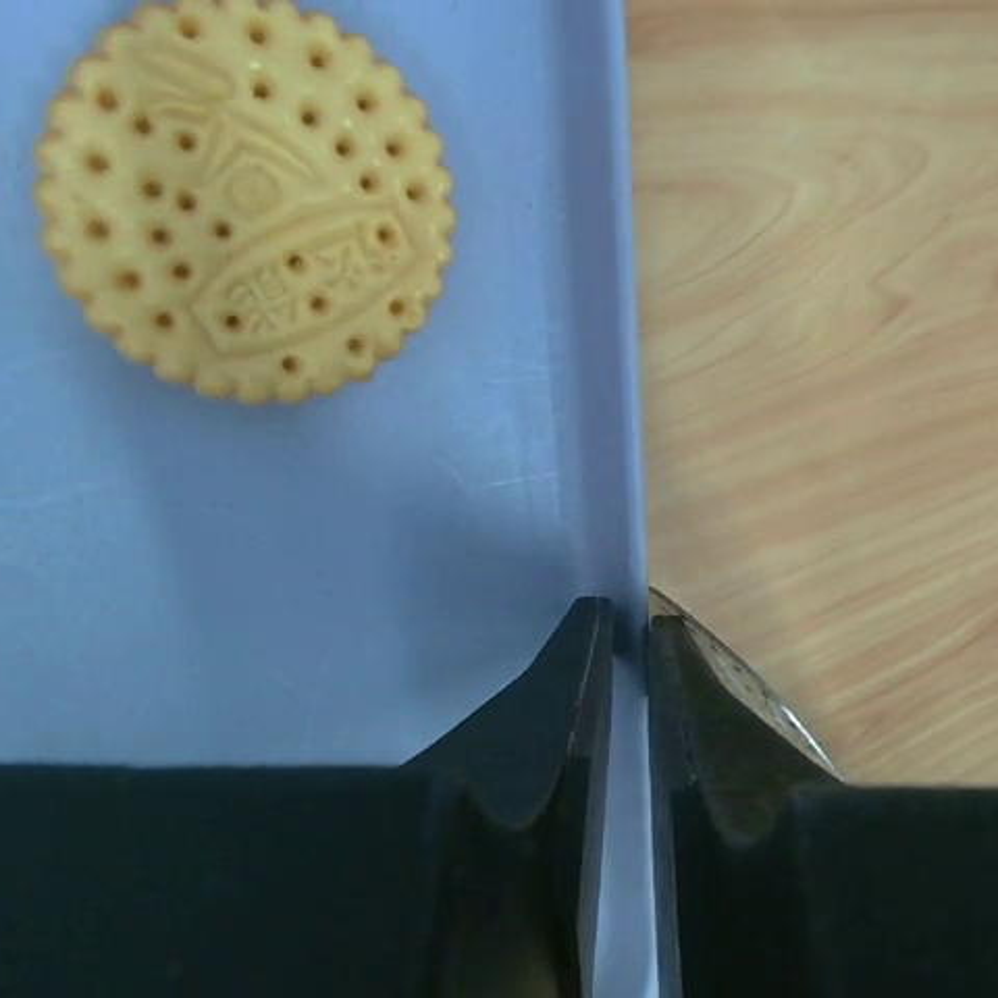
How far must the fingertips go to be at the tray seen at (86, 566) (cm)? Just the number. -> 7.9
